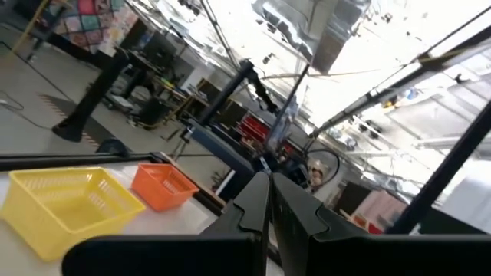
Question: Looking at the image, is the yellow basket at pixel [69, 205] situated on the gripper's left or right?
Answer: Left.

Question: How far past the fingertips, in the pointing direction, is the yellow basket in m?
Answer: 0.227 meters.

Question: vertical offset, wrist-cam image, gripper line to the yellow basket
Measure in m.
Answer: Down by 0.170 meters.

